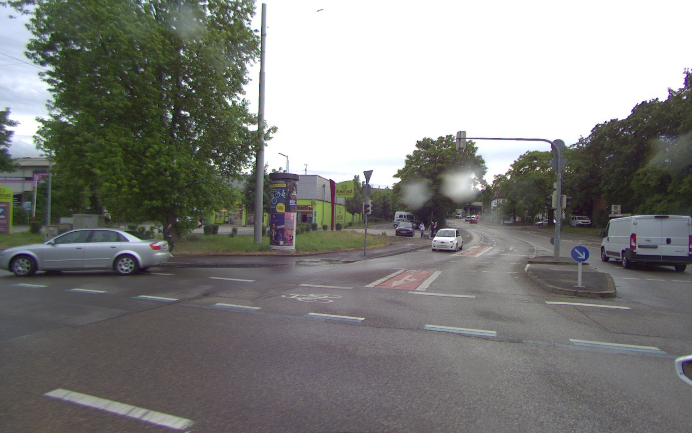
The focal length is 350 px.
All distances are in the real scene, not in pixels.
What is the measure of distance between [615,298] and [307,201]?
46465mm

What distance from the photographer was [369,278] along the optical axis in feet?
33.4

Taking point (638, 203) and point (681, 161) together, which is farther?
point (638, 203)

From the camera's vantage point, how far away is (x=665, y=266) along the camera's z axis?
1490 cm

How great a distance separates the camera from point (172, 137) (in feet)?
53.8

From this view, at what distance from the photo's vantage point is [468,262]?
15701 mm

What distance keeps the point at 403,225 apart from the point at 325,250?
1795cm

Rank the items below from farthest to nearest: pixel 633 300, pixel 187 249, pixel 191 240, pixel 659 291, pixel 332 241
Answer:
1. pixel 332 241
2. pixel 191 240
3. pixel 187 249
4. pixel 659 291
5. pixel 633 300

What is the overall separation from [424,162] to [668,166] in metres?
27.1

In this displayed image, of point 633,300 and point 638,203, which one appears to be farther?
point 638,203

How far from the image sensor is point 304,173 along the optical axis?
5273 cm

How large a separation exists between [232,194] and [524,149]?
2385 inches

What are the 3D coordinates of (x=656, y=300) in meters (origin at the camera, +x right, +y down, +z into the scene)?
(6.68, 1.70, 7.68)

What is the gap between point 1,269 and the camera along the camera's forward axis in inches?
392

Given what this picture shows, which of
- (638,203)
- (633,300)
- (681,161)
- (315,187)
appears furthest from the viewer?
(315,187)

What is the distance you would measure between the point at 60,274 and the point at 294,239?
1224cm

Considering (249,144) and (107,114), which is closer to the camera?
(107,114)

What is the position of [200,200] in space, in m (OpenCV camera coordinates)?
(-7.58, -0.90, 18.11)

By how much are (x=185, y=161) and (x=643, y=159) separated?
136ft

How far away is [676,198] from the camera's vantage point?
28331 mm

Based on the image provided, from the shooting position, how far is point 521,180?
6101cm

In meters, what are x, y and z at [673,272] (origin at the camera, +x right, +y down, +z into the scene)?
(11.95, 1.88, 13.05)

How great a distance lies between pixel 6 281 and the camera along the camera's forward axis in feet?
25.9
